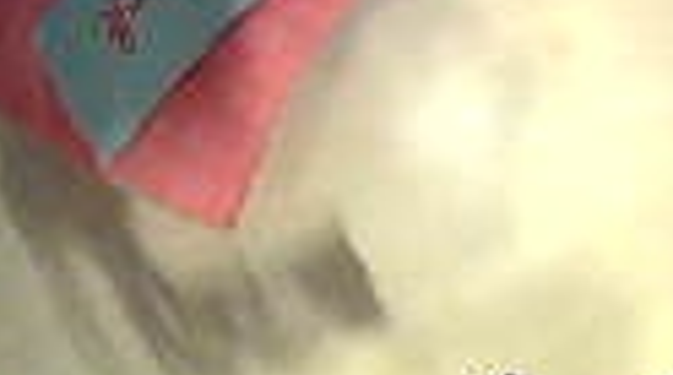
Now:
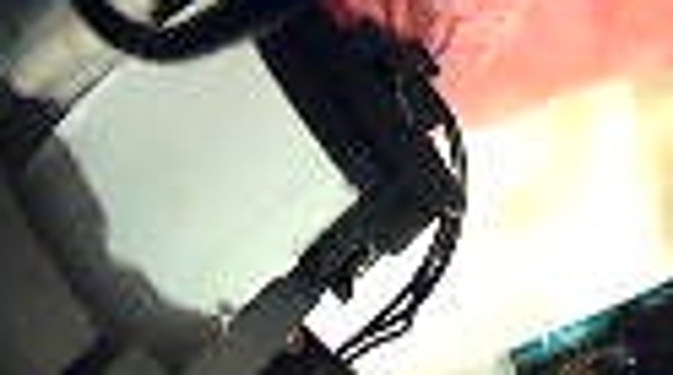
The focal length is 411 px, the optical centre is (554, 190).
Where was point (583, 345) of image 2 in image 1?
out of view
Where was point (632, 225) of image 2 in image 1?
out of view
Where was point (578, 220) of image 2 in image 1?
[575, 141]
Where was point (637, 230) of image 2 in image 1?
out of view
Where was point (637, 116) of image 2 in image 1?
out of view
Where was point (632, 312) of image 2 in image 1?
out of view
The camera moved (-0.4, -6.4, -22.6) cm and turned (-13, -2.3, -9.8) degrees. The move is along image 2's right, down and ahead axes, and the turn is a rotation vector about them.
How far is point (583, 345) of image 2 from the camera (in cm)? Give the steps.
In image 1: out of view, so can't triangulate
Estimated depth ≈ 52.2 cm
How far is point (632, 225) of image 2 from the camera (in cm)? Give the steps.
In image 1: out of view, so can't triangulate
Estimated depth ≈ 37.0 cm
